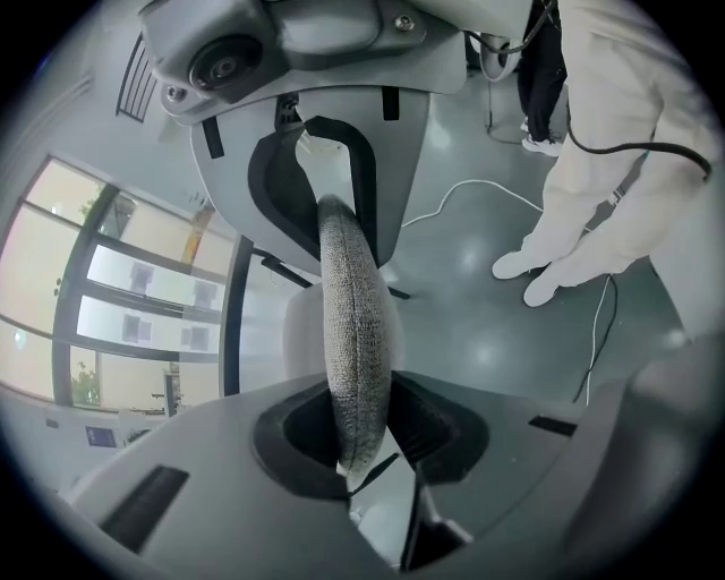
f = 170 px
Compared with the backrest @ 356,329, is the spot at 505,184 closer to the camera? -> Nope
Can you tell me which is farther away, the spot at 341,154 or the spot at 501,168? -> The spot at 341,154
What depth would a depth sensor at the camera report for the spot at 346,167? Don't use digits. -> One hundred fifty centimetres
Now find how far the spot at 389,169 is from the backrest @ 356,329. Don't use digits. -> Seven centimetres
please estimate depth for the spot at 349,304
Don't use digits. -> Eight centimetres
